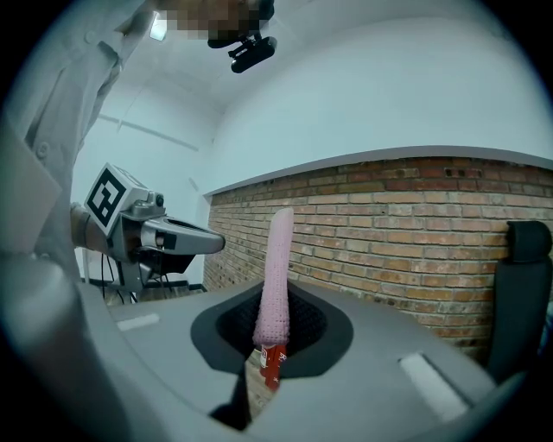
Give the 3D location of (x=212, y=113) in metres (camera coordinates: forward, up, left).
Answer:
(1.832, 1.869, 1.169)

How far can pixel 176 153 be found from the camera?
4.980 feet

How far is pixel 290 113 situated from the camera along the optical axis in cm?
79.4

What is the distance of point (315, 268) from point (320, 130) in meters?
0.76

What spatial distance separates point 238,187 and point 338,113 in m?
1.11

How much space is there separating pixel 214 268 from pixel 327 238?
1430 millimetres

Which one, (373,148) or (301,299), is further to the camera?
(373,148)

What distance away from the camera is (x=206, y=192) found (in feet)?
5.39

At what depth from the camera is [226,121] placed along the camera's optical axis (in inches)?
67.76

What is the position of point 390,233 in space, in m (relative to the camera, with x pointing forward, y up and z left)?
(0.467, -0.071, -0.501)

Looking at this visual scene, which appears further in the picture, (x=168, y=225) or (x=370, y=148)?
(x=370, y=148)

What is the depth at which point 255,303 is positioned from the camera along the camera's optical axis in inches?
3.05

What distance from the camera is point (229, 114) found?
172.7cm

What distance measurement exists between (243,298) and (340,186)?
0.72m

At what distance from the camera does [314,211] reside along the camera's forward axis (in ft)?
2.44

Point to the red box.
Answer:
(271,365)

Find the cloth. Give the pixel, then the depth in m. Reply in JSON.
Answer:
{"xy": [275, 277], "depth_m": 0.089}

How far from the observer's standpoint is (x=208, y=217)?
72.41 inches

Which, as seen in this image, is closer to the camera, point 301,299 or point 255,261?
point 301,299
